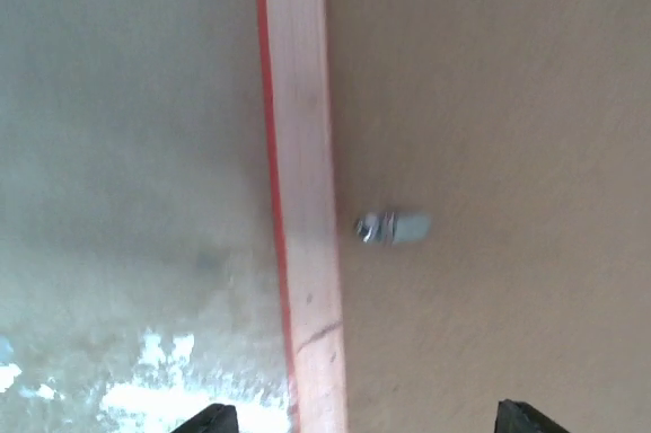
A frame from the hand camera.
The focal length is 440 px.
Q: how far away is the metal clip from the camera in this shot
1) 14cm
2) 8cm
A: 1) 14cm
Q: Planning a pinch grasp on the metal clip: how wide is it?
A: 1cm
